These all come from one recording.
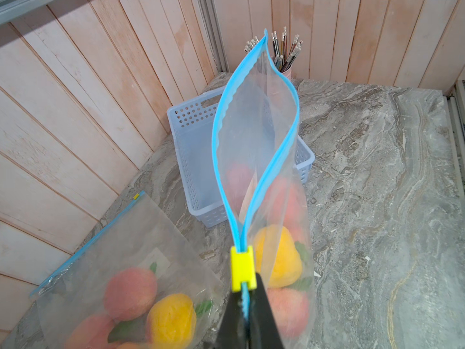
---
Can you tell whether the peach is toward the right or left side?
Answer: left
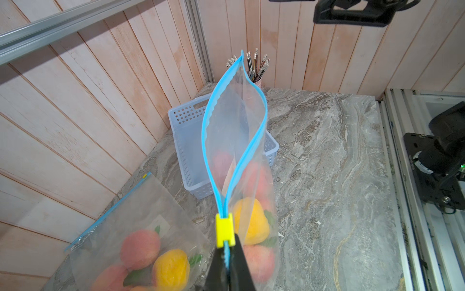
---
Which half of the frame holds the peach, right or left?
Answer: left
